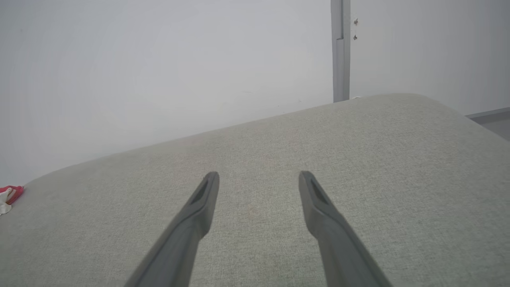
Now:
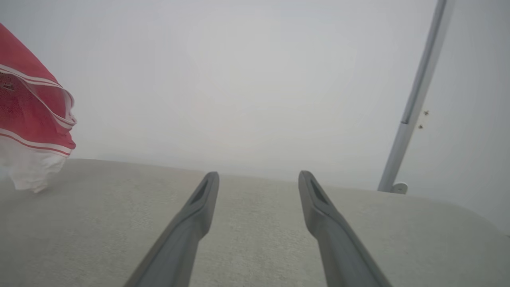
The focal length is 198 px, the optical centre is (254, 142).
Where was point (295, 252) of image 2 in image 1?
[256, 158]
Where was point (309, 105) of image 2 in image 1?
[251, 47]
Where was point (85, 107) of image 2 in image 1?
[46, 120]
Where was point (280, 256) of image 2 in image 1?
[245, 165]
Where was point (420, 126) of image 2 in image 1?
[355, 37]
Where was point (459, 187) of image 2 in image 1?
[405, 82]
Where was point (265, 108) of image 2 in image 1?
[213, 63]
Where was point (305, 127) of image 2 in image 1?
[255, 70]
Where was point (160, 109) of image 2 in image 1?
[117, 97]
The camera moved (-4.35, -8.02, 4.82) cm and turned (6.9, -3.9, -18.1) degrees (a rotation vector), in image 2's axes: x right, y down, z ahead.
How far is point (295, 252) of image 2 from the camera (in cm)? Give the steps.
Same point in image 1: (256, 158)
Lens distortion: small
With the camera's turn undone = (256, 158) rotated by (-6.9, 3.9, 18.1) degrees = (260, 184)
Disparity in y = 184 - 252 = -68 px
Pixels from centre = 184 - 142 = 42 px
Depth = (focal length * move down - pixels from centre * move ahead) / disparity = (198 * (-8.02) - 42 * 4.82) / (-68) = (-1587.96 - 202.44) / (-68) = -1790.4 / (-68) = 26.3 cm
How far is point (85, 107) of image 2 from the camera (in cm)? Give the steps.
Same point in image 1: (46, 120)
Lens distortion: too large to triangulate
Estimated depth ~ 61.6 cm
